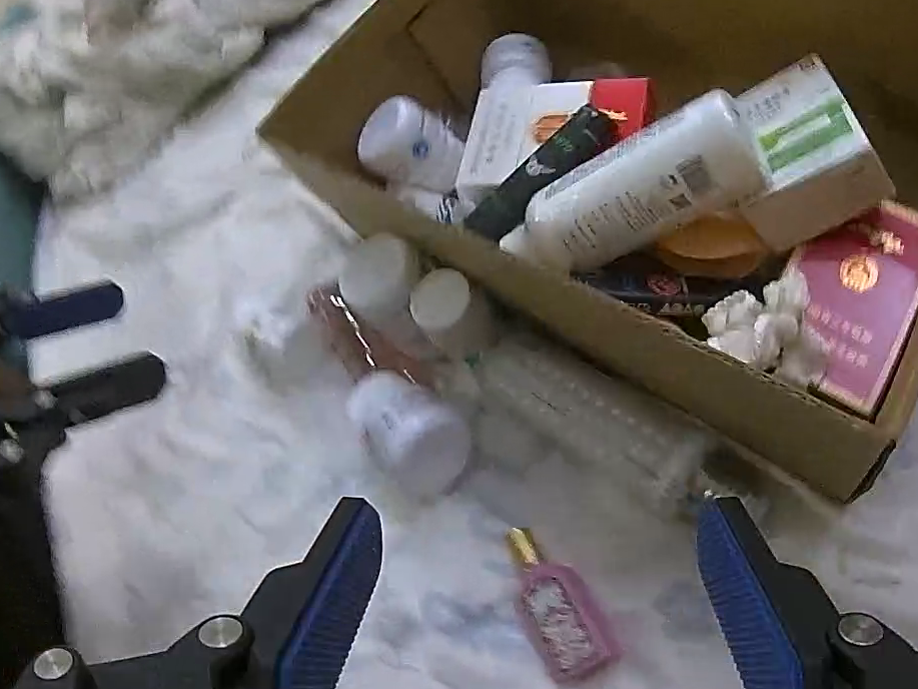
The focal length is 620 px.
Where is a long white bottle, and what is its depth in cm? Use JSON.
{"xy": [690, 164], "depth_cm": 19.7}
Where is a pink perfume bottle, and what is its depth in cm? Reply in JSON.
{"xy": [562, 616], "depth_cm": 20.4}
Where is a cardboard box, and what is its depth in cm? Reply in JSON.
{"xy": [823, 168], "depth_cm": 19.3}
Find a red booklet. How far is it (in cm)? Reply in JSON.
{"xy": [868, 272], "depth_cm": 20.6}
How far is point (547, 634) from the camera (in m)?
0.203
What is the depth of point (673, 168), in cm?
20.0
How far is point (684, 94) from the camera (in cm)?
30.1
